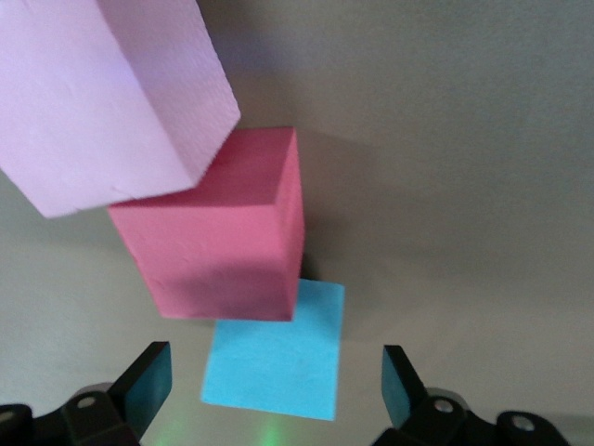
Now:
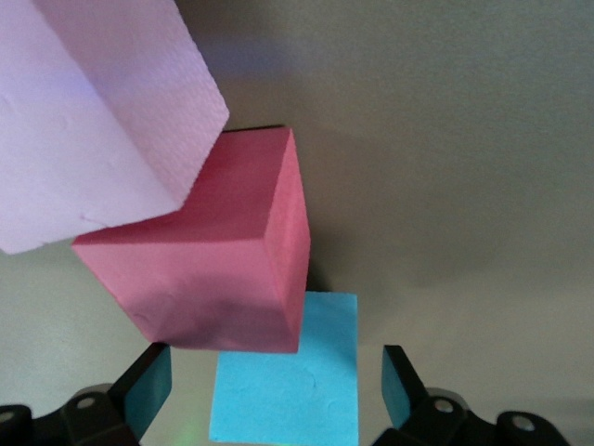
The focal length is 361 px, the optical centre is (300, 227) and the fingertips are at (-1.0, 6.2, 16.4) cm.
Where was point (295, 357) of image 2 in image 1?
[284, 335]
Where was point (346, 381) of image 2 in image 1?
[327, 360]
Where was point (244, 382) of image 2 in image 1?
[236, 352]
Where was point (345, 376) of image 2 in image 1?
[326, 356]
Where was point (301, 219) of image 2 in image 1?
[298, 208]
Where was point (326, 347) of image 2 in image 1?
[311, 329]
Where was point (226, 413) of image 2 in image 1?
[219, 379]
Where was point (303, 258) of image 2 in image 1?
[299, 242]
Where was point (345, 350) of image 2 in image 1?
[329, 333]
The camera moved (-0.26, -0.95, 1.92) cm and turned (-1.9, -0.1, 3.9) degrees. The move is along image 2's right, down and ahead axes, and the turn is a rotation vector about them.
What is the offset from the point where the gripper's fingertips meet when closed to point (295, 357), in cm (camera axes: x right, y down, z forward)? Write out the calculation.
Match in image 1: (284, 335)
Lens distortion: small
Corrected for the turn = (284, 335) rotated by (1.9, 0.1, -3.9) degrees = (292, 323)
Shift in y = 323 - 357 = -34 px
Pixels from centre = 323 - 227 = 96 px
Depth = (focal length × move down - pixels from centre × move ahead) / shift = (361 × (-0.95) - 96 × 1.92) / (-34) = (-342.95 - 184.32) / (-34) = -527.27 / (-34) = 15.5 cm
Right of the camera = (x - centre x) × depth / focal length = (295 - 300) × 15.5 / 361 = -0.2 cm
Down from the camera = (y - centre y) × depth / focal length = (357 - 227) × 15.5 / 361 = 5.6 cm
From the fingertips = (right, down, depth) - fingertips = (-0.2, 5.6, 15.5) - (-1.0, 6.2, 16.4) = (0.8, -0.6, -0.9) cm
Would closing now pinch that exact spot? yes
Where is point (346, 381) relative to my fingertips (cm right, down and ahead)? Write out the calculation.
Match in image 1: (327, 360)
Lens distortion: small
Corrected for the turn = (327, 360) rotated by (1.9, 0.1, -3.9) degrees = (336, 344)
Shift in y = 344 - 381 = -37 px
Pixels from centre = 344 - 227 = 117 px
Depth = (focal length × move down - pixels from centre × move ahead) / shift = (361 × (-0.95) - 117 × 1.92) / (-37) = (-342.95 - 224.64) / (-37) = -567.59 / (-37) = 15.3 cm
Right of the camera = (x - centre x) × depth / focal length = (346 - 300) × 15.3 / 361 = 1.9 cm
Down from the camera = (y - centre y) × depth / focal length = (381 - 227) × 15.3 / 361 = 6.5 cm
From the fingertips = (right, down, depth) - fingertips = (1.9, 6.5, 15.3) - (-1.0, 6.2, 16.4) = (2.9, 0.3, -1.1) cm
Would closing now pinch that exact spot? maybe
